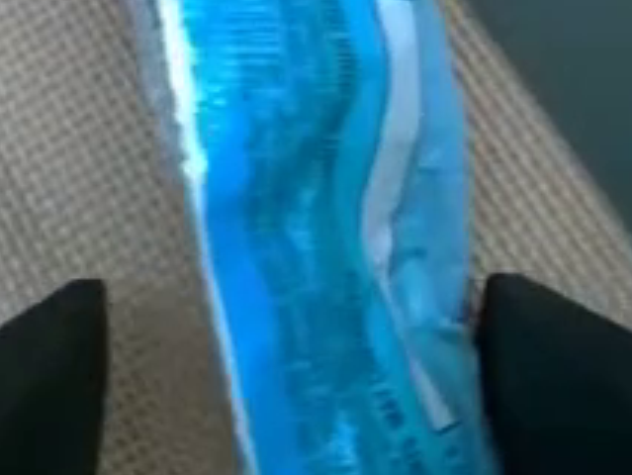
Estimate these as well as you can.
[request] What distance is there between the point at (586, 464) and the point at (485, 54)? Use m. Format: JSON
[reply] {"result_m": 0.047}
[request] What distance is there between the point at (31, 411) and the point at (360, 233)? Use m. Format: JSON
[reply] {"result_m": 0.034}
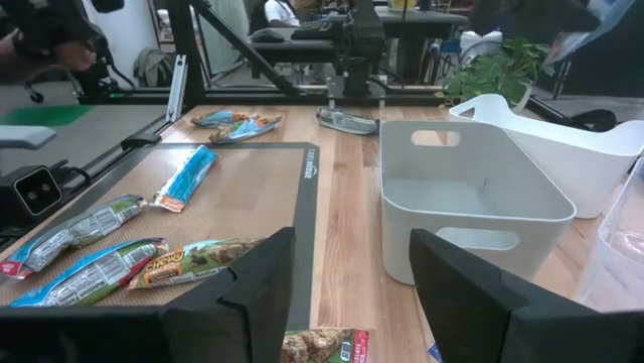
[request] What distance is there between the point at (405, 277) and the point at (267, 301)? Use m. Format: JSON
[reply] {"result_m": 0.229}
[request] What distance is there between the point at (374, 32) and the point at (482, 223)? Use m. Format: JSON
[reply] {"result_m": 0.517}
